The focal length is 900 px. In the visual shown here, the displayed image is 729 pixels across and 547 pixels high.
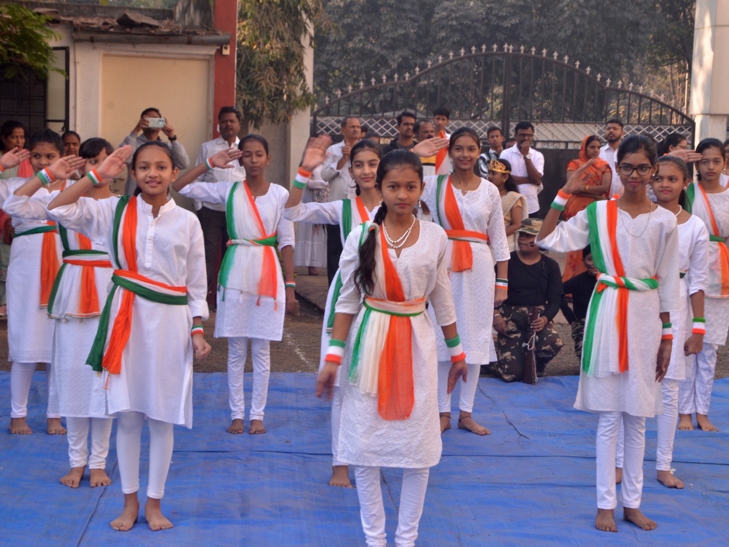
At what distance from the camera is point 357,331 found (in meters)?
3.55

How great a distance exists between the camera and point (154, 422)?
3874mm

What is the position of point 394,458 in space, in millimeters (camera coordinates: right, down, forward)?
(114, 711, 3436)

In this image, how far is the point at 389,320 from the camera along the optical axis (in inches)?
138

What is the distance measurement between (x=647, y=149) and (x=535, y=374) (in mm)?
2964

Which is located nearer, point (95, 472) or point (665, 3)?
point (95, 472)

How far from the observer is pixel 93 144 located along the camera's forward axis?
15.9 feet

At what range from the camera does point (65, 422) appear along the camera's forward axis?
5310 millimetres

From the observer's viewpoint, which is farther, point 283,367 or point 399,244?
point 283,367

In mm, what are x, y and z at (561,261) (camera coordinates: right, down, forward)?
(3002, -189, 13623)

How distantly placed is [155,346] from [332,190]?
492 cm

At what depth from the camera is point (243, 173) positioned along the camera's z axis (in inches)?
309

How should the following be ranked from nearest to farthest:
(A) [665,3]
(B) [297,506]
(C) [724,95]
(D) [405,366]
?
(D) [405,366] < (B) [297,506] < (C) [724,95] < (A) [665,3]

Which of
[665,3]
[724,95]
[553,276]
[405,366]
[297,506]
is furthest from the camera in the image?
[665,3]

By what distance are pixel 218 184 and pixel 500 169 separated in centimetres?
226

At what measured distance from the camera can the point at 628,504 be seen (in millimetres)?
4092

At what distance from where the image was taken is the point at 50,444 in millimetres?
4993

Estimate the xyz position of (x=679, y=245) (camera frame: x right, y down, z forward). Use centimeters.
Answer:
(165, -15, 467)

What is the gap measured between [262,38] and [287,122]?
3.77 ft

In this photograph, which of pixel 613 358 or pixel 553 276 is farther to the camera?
pixel 553 276

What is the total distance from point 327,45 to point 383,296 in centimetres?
2459

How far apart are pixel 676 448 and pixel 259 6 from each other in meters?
8.86

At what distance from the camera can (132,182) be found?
8056mm
